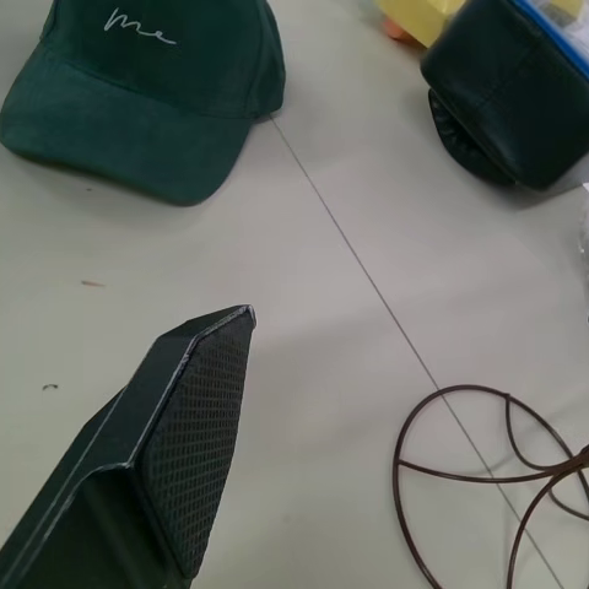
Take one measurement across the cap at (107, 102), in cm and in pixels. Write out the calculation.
Actual size ≈ 21.2 cm
Edges: (5, 102), (281, 102)
Size in the image = 281 - 5 = 276 px
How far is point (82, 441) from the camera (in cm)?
6.1
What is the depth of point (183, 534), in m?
0.068
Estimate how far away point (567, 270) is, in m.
0.535
